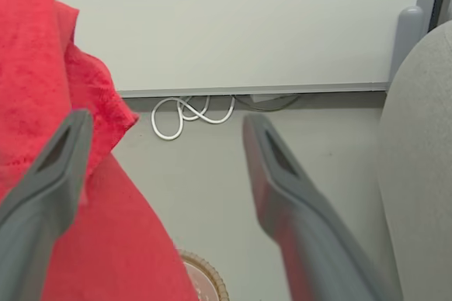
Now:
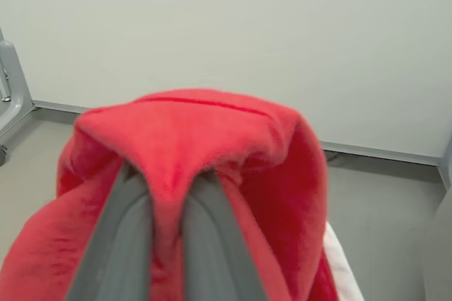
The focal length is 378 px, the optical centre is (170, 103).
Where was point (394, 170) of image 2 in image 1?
[351, 103]
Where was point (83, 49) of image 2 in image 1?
hidden
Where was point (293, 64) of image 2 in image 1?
[242, 16]
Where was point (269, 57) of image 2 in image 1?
[219, 13]
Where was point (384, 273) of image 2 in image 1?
[350, 189]
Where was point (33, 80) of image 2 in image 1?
hidden
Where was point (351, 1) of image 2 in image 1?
out of view
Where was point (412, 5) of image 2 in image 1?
out of view
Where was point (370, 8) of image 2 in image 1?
out of view
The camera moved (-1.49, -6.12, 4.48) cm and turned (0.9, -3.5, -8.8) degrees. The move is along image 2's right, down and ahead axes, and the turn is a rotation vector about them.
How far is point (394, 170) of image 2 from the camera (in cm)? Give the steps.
Match in image 1: (351, 103)
Lens distortion: small
With the camera's turn undone = (351, 103) rotated by (-0.9, 3.5, 8.8) degrees = (378, 139)
Parallax in y = 139 - 170 = -31 px
Pixels from centre = 139 - 103 = 36 px
Depth = (focal length · move down - pixels from centre · move ahead) / parallax = (378 · (-6.12) - 36 · 4.48) / (-31) = (-2313.36 - 161.28) / (-31) = -2474.64 / (-31) = 79.8 cm
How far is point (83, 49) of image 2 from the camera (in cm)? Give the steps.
Match in image 1: hidden, so can't triangulate
Depth ≈ 84.0 cm
